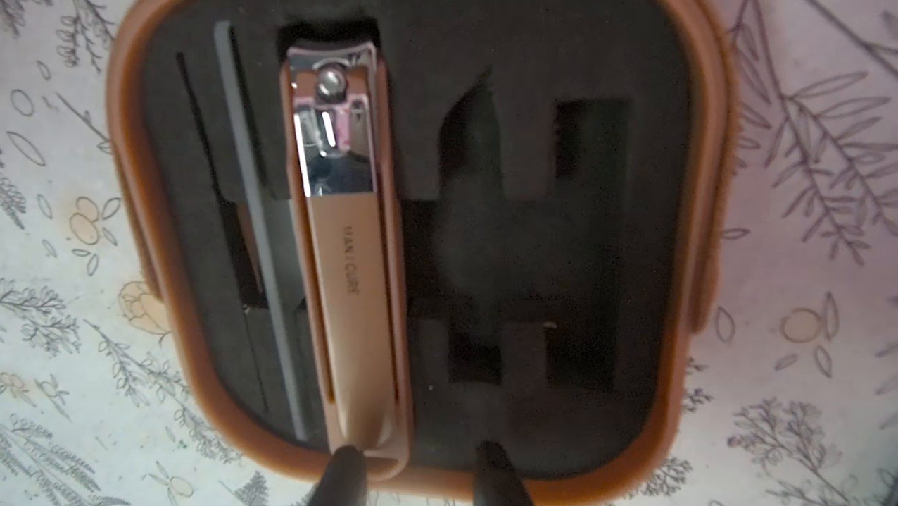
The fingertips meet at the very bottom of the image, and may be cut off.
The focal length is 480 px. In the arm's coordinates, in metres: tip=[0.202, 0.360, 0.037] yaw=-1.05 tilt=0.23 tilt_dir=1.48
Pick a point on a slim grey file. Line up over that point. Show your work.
Slim grey file: at (264, 231)
Going straight down, the gripper lands at: (431, 423)
Gap right in the picture: about -0.036 m
Gap up in the picture: about 0.042 m
Picture right, in the arm's axes = (cos(yaw), sin(yaw)) = (cos(-1.05), sin(-1.05)) = (0.498, -0.867)
Picture up, in the arm's axes = (-sin(yaw), cos(yaw)) = (0.867, 0.498)
Move = gap right * picture right + gap up * picture up = -0.036 * (0.498, -0.867) + 0.042 * (0.867, 0.498) = (0.018, 0.052) m
New position = tip + move = (0.202, 0.360) + (0.018, 0.052) = (0.220, 0.412) m
Distance to move = sqrt(0.018^2 + 0.052^2) = 0.055 m
Lined up before moving (within 0.02 m)? 0.055 >= 0.02, so no
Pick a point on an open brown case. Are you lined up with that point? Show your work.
Open brown case: at (706, 231)
Going straight down, the gripper lands at: (431, 423)
Gap right in the picture: about 0.047 m
Gap up in the picture: about 0.050 m
Picture right, in the arm's axes = (cos(yaw), sin(yaw)) = (cos(-1.05), sin(-1.05)) = (0.498, -0.867)
Picture up, in the arm's axes = (-sin(yaw), cos(yaw)) = (0.867, 0.498)
Move = gap right * picture right + gap up * picture up = 0.047 * (0.498, -0.867) + 0.050 * (0.867, 0.498) = (0.067, -0.016) m
New position = tip + move = (0.202, 0.360) + (0.067, -0.016) = (0.269, 0.344) m
Distance to move = sqrt(0.067^2 + (-0.016)^2) = 0.069 m
Lined up (within 0.02 m)? 0.069 >= 0.02, so no
